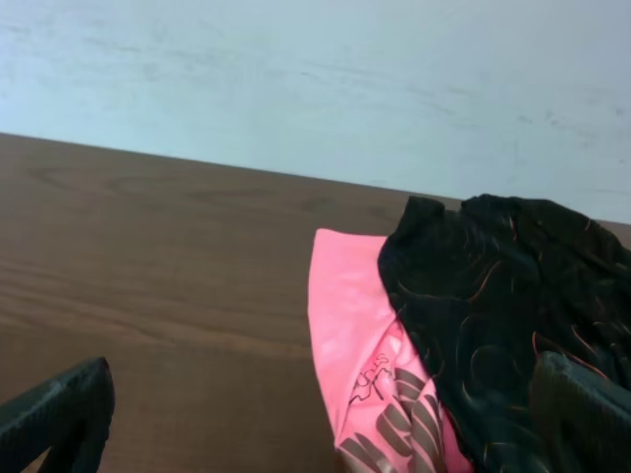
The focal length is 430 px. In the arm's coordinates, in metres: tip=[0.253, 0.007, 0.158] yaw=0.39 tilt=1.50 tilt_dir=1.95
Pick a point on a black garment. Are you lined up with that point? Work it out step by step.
Black garment: at (487, 296)
Where the gripper would land, going straight down: below the image
Gap right in the image ≈ 0.167 m
Gap up in the image ≈ 0.240 m
Image right, in the arm's axes = (cos(yaw), sin(yaw)) = (cos(0.39), sin(0.39)) = (0.925, 0.380)
Image up, in the arm's axes = (-sin(yaw), cos(yaw)) = (-0.380, 0.925)
Move = gap right × image right + gap up × image up = 0.167 × (0.925, 0.380) + 0.240 × (-0.380, 0.925) = (0.063, 0.285) m
Target = tip + move = (0.253, 0.007) + (0.063, 0.285) = (0.316, 0.292) m
Length of the move = √(0.063² + 0.285²) = 0.292 m
Lined up (within 0.02 m)? 0.292 ≥ 0.02, so no
